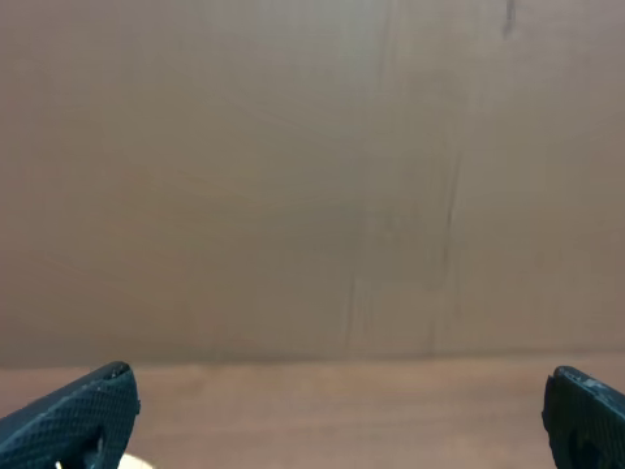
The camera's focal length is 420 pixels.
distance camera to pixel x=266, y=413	523 mm.
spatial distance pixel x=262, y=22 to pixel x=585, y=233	602 mm.
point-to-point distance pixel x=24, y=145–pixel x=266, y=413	451 mm.
